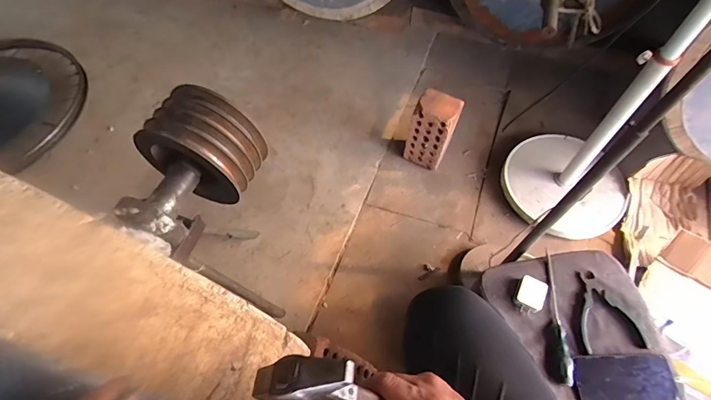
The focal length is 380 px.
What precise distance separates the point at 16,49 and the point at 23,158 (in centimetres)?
45.5

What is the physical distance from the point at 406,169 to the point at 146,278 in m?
0.853

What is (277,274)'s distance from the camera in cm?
96.1

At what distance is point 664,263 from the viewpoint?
89.0cm

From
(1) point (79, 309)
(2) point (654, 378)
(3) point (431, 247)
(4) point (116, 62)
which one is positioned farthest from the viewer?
(4) point (116, 62)

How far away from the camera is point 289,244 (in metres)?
1.002

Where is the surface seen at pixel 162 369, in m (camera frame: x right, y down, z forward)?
(-0.161, 0.142, 0.319)

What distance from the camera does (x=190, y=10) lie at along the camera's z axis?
1430mm

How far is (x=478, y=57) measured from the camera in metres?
1.221

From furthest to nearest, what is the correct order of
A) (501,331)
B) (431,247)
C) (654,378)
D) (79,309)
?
(431,247)
(654,378)
(501,331)
(79,309)

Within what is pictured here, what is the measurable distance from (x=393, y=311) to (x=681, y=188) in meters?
0.823

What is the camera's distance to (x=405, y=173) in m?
1.095

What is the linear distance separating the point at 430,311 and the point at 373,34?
106.7 centimetres

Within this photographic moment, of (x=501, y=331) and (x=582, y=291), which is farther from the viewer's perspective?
(x=582, y=291)

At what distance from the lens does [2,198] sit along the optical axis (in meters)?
0.293

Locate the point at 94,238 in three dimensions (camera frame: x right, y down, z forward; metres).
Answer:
(-0.211, 0.031, 0.309)

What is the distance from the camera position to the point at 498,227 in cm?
101.0

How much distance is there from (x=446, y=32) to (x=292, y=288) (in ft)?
3.133

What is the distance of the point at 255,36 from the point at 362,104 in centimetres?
49.7

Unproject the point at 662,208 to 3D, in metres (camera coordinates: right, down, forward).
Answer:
(0.816, 0.023, 1.014)

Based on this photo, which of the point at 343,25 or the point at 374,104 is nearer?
the point at 374,104

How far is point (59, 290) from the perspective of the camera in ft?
0.956

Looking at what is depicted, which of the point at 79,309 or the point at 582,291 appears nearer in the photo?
the point at 79,309
